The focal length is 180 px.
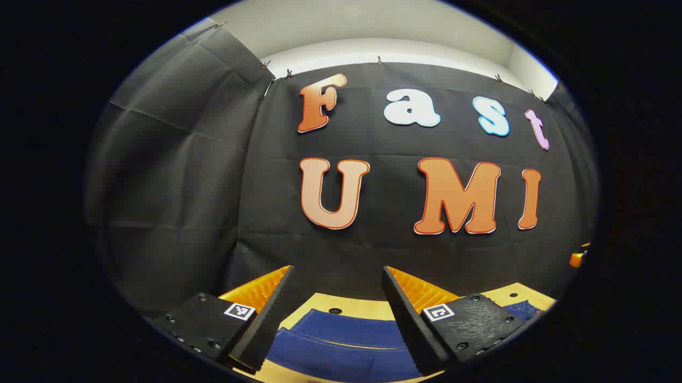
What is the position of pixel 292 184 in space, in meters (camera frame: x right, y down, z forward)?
(-0.203, -0.033, 0.709)

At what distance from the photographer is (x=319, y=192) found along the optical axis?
658 mm

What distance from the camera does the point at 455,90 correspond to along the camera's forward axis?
0.483 metres

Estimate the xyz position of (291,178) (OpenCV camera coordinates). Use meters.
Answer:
(-0.209, -0.062, 0.711)

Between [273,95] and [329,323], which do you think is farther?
[273,95]

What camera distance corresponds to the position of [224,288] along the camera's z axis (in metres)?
0.574

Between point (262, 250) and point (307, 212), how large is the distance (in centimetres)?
31.9

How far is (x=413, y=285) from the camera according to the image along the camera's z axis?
0.099m

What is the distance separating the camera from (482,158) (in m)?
0.474

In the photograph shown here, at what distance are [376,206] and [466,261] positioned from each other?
44.9 centimetres

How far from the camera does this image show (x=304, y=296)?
672 millimetres

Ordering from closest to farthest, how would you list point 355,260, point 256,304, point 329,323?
point 256,304
point 329,323
point 355,260

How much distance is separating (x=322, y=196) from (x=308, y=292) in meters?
0.554

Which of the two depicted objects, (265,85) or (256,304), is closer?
(256,304)

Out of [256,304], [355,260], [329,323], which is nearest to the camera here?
[256,304]

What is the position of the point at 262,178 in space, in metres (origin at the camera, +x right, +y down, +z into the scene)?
(-0.351, -0.065, 0.712)

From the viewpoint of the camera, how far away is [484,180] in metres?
0.464

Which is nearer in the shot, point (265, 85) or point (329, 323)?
point (329, 323)

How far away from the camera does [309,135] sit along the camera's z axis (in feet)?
2.231

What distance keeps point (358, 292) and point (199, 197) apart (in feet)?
2.652

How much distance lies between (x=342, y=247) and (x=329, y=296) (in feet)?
1.103

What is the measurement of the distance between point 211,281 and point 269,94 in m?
1.111

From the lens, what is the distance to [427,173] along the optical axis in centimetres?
53.0
